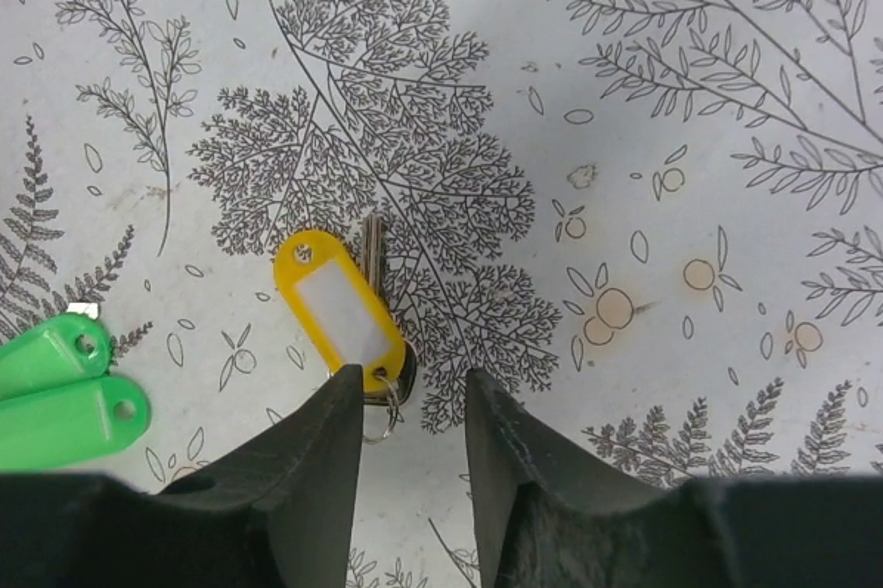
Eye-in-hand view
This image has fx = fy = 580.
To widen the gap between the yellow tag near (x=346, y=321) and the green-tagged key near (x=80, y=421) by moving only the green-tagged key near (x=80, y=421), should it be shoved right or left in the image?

left

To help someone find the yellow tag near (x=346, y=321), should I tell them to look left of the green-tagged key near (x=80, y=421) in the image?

no

